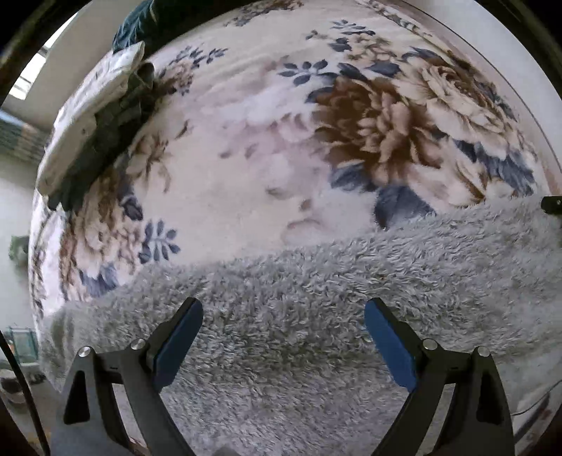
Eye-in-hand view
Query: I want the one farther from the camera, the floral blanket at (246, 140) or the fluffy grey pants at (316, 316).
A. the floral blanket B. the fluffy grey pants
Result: A. the floral blanket
